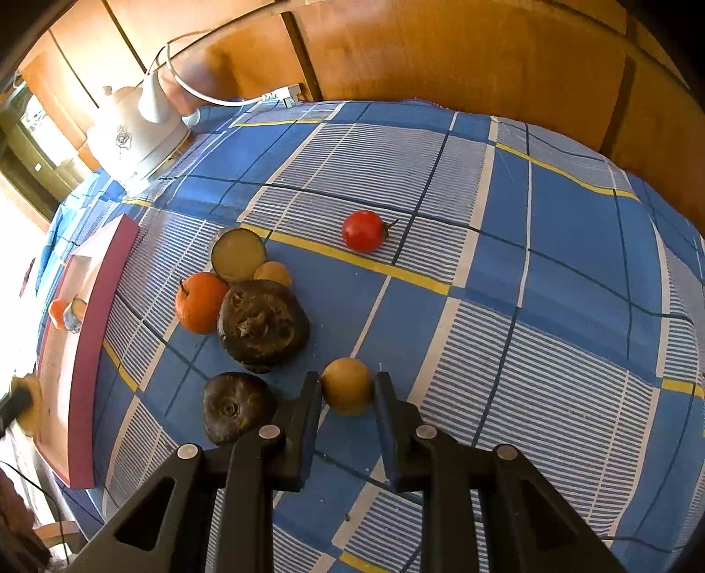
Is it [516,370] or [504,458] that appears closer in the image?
[504,458]

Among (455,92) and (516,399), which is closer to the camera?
(516,399)

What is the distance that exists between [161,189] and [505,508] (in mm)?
416

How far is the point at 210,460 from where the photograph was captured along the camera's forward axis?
0.066 meters

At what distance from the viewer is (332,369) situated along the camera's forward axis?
12.1 centimetres

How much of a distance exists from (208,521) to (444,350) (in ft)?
0.415

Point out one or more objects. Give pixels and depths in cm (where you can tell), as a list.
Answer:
- red tomato (362, 231): 15.2 cm
- round cut slice (238, 255): 15.5 cm
- white kettle (137, 141)
- tray (84, 335)
- small yellow-brown round fruit (347, 384): 11.5 cm
- blue checked cloth (551, 273): 13.2 cm

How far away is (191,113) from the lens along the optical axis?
14.92 inches

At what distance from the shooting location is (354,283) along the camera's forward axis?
0.159 m

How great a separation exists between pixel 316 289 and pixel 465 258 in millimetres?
92

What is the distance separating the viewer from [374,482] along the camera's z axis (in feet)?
0.367

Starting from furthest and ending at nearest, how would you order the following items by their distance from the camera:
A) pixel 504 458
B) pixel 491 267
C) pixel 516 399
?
pixel 491 267 > pixel 516 399 > pixel 504 458

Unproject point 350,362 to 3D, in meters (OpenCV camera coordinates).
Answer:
(0.002, 0.025, 0.122)

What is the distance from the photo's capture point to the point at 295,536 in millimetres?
104

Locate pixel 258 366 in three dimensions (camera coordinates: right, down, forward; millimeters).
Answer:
(-46, 31, 135)

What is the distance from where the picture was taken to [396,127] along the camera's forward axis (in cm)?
21.4

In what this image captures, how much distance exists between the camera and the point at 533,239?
5.65 inches

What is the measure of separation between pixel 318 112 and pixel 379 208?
0.190 m
